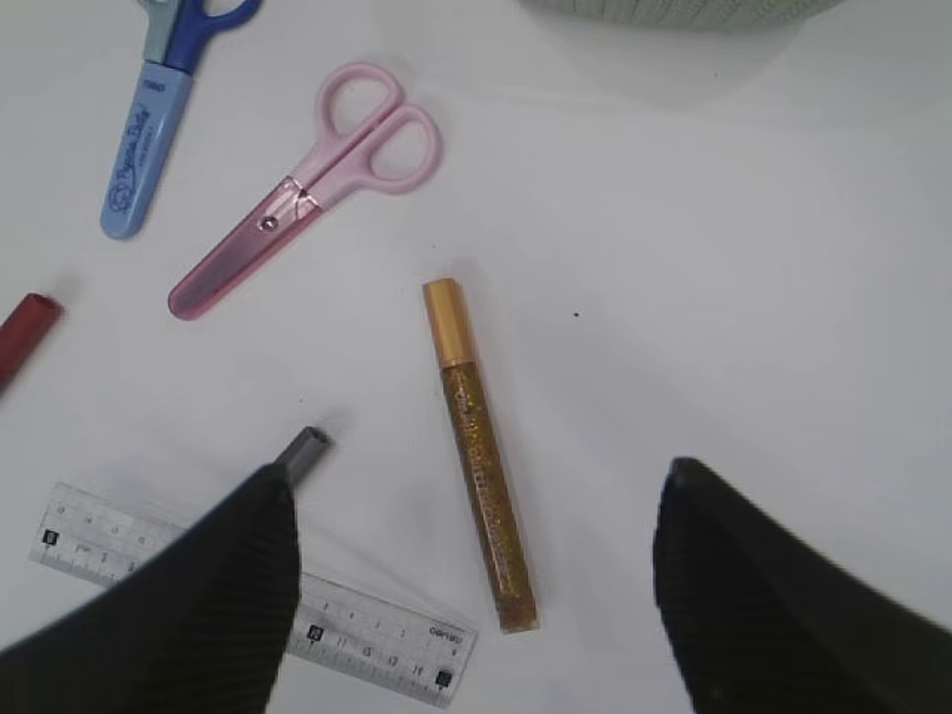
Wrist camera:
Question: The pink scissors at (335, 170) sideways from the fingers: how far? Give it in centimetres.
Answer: Left by 4.8 centimetres.

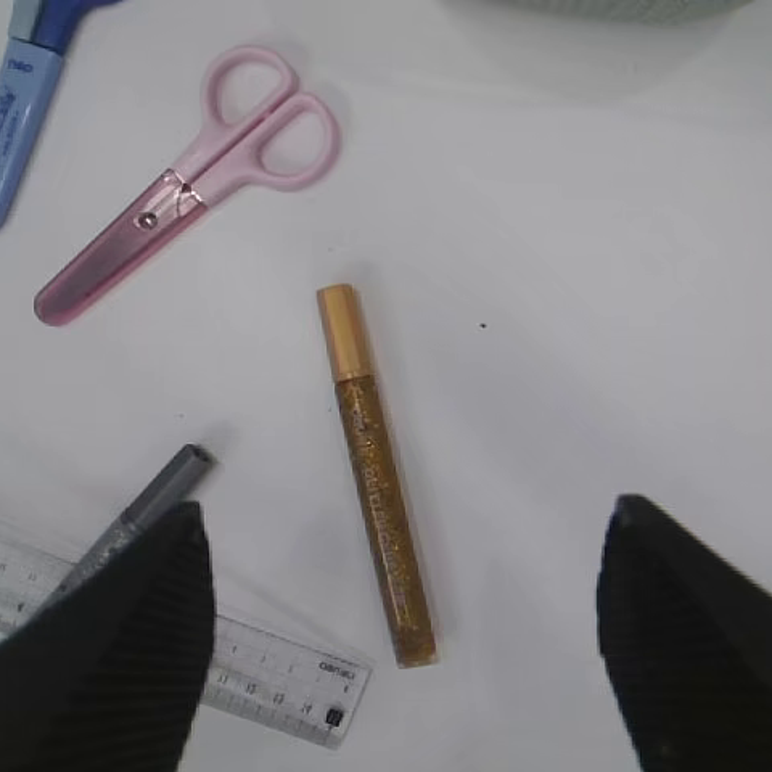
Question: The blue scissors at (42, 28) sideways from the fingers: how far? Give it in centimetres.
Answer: Left by 11.9 centimetres.

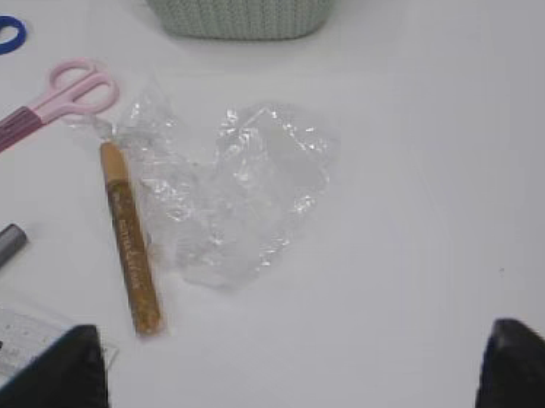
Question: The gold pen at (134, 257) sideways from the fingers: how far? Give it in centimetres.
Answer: Left by 7.9 centimetres.

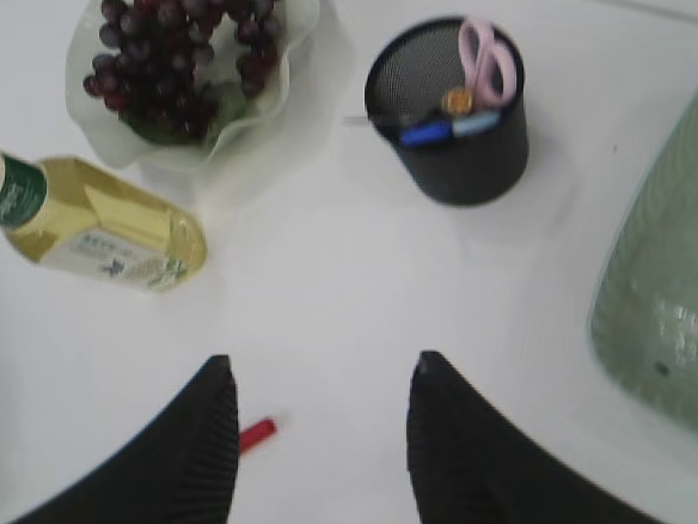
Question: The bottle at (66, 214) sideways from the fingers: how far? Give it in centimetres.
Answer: Left by 13.9 centimetres.

